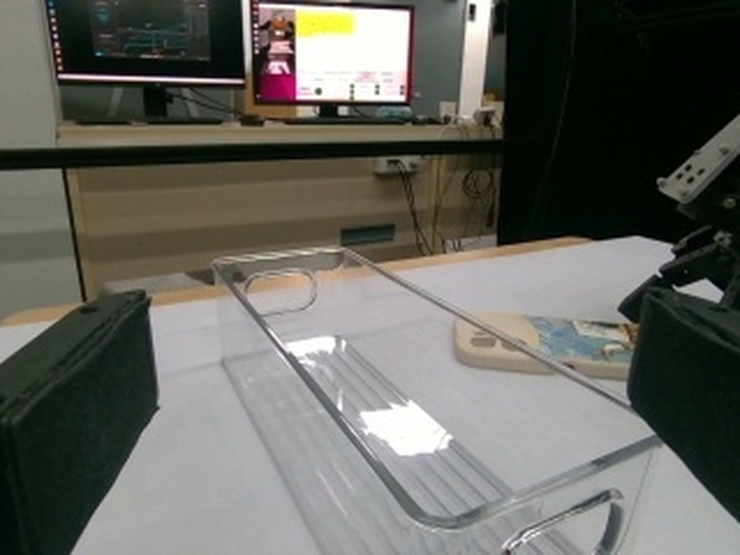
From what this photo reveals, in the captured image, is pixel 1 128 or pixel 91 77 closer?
pixel 1 128

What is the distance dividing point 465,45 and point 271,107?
4157 millimetres

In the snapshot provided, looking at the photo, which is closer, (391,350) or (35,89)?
(391,350)

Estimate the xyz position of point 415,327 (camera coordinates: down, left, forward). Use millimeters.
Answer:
(29, -26, 294)

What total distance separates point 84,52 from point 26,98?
1.582 feet

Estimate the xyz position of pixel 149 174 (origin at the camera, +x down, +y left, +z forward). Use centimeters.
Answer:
(-28.9, 62.1, 136.7)

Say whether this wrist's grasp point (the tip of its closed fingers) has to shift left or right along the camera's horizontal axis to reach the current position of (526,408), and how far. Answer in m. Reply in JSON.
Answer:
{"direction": "right", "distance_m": 0.068}

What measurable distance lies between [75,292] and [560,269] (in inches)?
50.28

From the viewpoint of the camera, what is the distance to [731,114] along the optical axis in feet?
4.327

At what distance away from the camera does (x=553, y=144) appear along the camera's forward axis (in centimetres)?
158.0

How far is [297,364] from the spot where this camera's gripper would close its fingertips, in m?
0.091

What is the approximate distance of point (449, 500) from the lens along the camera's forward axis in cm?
23.0

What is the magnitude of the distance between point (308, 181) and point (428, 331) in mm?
1386

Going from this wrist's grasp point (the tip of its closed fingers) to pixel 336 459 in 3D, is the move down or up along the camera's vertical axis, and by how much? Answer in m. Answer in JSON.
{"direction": "down", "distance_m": 0.055}

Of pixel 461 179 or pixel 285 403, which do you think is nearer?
pixel 285 403

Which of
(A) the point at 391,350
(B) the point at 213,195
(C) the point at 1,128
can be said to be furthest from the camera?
(B) the point at 213,195

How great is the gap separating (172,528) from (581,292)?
17.38 inches

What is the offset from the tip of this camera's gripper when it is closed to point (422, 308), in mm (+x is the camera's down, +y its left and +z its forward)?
(10, -27, 172)

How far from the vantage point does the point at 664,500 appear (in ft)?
0.796

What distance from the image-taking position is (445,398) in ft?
0.935

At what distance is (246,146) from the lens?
1.169 m

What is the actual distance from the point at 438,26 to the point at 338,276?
18.068ft

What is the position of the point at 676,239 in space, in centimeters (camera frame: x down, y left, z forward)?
(-11.1, -89.0, 151.5)

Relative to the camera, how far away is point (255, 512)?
22.7 cm

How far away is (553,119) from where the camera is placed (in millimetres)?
1569

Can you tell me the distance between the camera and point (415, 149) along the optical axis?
4.559ft

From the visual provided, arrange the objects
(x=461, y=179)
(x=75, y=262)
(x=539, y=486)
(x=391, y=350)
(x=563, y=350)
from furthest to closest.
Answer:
(x=461, y=179), (x=75, y=262), (x=563, y=350), (x=391, y=350), (x=539, y=486)
